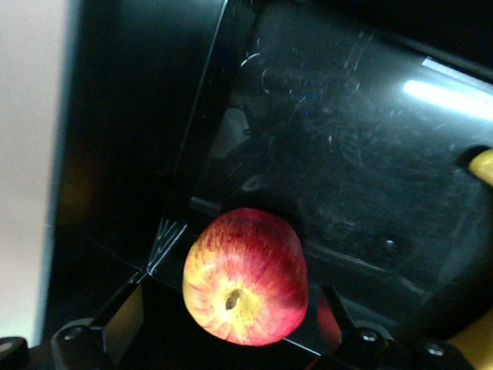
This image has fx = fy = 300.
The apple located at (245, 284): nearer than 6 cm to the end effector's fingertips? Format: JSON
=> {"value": true}
